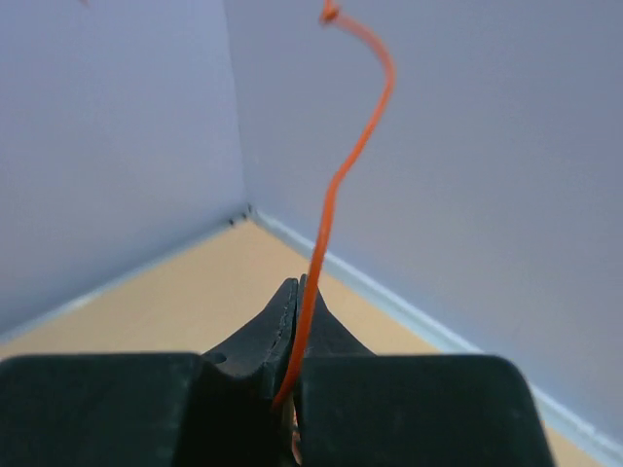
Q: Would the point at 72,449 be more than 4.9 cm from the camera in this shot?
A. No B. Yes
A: A
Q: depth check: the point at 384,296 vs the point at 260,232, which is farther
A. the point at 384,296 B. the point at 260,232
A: B
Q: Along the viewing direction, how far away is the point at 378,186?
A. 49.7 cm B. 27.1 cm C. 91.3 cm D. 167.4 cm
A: A
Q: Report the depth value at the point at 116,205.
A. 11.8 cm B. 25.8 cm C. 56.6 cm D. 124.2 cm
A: C
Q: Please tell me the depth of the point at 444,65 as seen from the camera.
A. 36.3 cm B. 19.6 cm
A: A
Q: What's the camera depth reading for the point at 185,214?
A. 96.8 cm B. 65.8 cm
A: B
